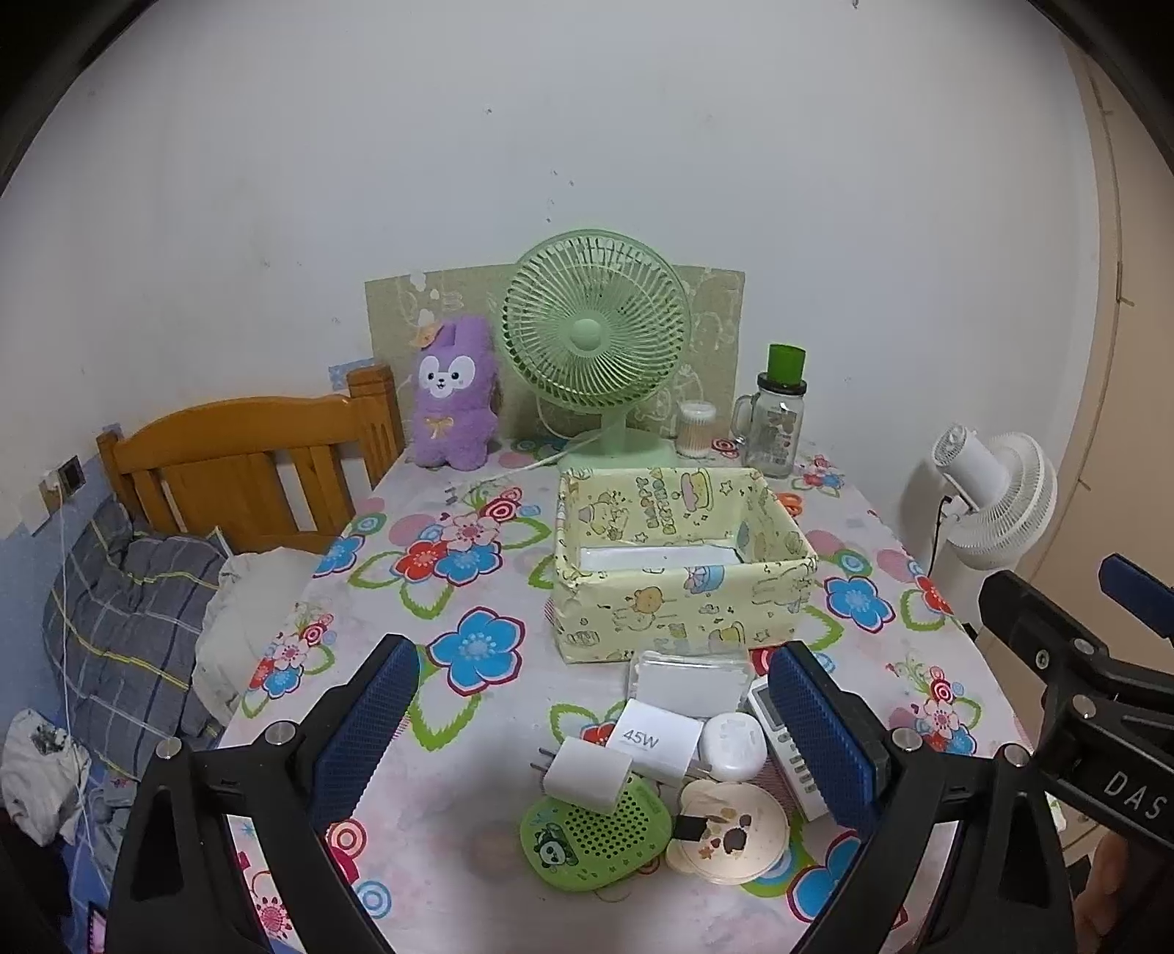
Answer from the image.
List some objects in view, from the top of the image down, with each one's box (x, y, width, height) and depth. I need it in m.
green desk fan: [499, 230, 191, 237], 0.436 m
purple plush toy: [412, 316, 85, 154], 0.612 m
glass bottle: [731, 344, 76, 134], 0.589 m
cotton swab container: [676, 401, 41, 57], 0.649 m
white remote control: [746, 677, 82, 144], 0.258 m
white power adapter: [606, 699, 97, 87], 0.264 m
white power adapter: [542, 737, 90, 78], 0.240 m
bear shaped coaster: [666, 780, 124, 105], 0.220 m

